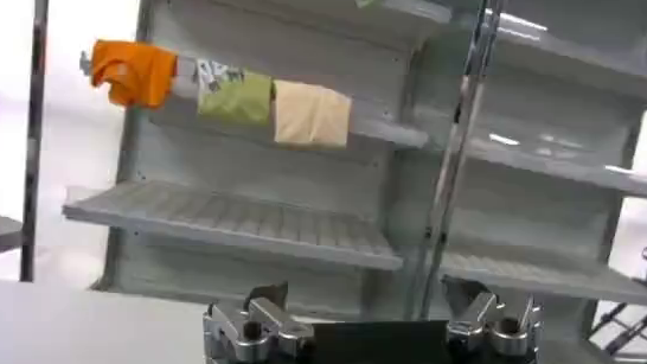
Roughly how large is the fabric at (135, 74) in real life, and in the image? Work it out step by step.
Physical span ≈ 18.2 cm
Edges: (91, 70), (170, 78)
Span in pixels = √((170 - 91)² + (78 - 70)²) = 79 px
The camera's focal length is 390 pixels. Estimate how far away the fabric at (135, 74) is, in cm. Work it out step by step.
Depth = focal length × physical span / span in pixels = 390 × 18.2 / 79 = 89.8 cm
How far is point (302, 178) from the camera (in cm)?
141.0
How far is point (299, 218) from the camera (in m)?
1.305
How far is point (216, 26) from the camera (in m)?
1.294
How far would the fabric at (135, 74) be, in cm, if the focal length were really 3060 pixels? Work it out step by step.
Depth = focal length × physical span / span in pixels = 3060 × 18.2 / 79 = 705.0 cm
